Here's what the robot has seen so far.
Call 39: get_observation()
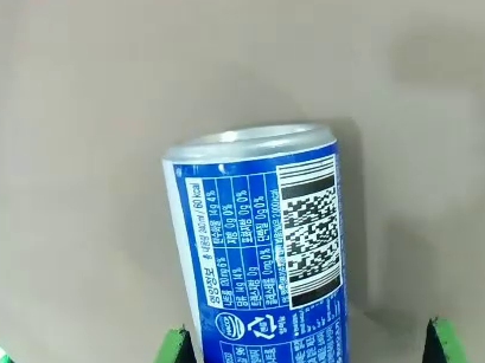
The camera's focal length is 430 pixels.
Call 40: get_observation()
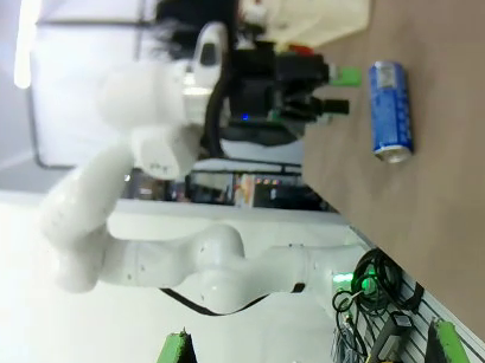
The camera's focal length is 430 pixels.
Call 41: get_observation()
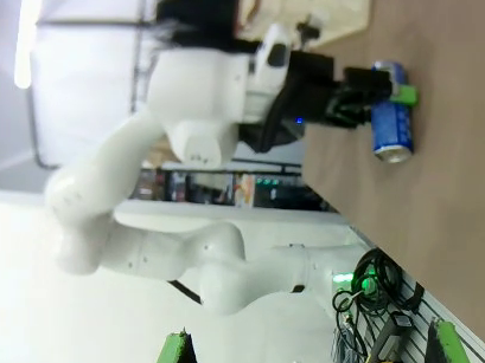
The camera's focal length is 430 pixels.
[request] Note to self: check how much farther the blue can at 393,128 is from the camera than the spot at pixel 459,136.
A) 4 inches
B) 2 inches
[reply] A
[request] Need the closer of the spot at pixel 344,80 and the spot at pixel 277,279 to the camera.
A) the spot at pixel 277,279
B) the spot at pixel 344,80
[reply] B
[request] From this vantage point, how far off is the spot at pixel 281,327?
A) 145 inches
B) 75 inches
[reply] B
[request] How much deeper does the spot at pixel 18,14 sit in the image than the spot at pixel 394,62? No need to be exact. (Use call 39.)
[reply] 3 inches
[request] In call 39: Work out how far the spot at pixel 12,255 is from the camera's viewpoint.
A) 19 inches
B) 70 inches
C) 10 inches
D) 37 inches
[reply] C
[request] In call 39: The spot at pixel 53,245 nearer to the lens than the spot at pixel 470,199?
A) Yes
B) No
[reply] B
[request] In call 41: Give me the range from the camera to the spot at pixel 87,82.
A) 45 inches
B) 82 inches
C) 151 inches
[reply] B
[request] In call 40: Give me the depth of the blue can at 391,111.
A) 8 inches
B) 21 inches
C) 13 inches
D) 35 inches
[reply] B
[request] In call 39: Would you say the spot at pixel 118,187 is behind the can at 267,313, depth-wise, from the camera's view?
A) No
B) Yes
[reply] B
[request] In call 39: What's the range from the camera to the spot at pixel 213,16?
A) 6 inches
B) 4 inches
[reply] A
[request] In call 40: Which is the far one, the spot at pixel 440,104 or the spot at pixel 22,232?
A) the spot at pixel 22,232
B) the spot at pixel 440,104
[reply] A
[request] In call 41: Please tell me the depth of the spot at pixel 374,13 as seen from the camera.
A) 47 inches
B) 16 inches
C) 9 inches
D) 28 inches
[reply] D
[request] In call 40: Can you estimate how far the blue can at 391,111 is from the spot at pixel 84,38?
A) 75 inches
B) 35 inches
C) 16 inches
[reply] A
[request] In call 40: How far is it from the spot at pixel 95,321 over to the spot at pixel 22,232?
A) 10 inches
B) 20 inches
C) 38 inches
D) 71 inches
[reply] B
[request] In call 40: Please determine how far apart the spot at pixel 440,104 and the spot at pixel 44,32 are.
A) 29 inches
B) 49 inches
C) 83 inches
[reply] C
